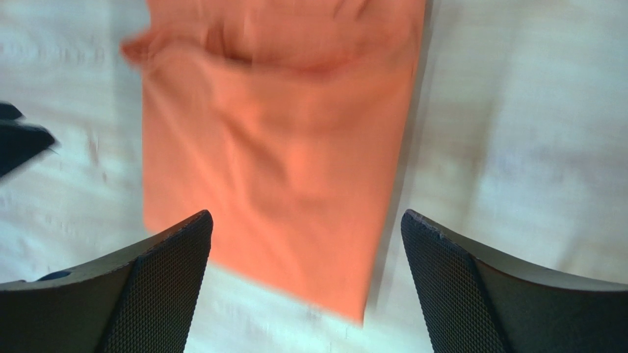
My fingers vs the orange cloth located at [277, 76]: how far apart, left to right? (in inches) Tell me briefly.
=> Close to 0.9 inches left.
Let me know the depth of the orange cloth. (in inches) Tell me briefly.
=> The camera is 9.1 inches from the orange cloth.
